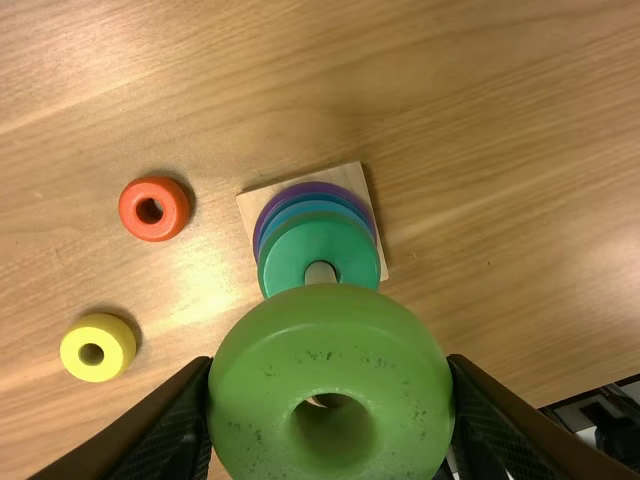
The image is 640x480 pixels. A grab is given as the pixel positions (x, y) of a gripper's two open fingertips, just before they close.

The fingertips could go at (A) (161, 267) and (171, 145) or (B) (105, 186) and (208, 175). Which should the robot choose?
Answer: A

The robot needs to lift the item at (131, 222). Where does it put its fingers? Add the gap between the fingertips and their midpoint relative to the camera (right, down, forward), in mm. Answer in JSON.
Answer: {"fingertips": [[134, 162], [181, 249]], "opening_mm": 65, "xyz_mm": [-111, -21, 263]}

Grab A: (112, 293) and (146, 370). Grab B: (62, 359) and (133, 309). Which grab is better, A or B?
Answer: B

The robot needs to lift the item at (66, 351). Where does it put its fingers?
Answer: [[64, 310], [142, 371]]

